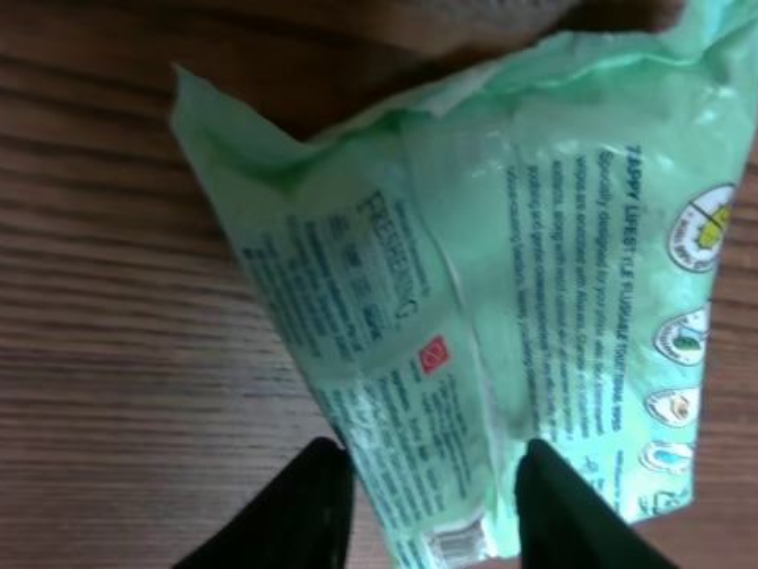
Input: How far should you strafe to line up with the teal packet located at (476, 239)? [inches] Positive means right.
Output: 0.3
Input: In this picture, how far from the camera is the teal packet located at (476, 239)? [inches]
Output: 3.0
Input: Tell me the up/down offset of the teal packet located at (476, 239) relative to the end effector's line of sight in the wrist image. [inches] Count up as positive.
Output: 1.8
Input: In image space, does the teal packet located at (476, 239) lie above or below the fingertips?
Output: above
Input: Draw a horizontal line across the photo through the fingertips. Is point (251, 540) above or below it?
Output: below
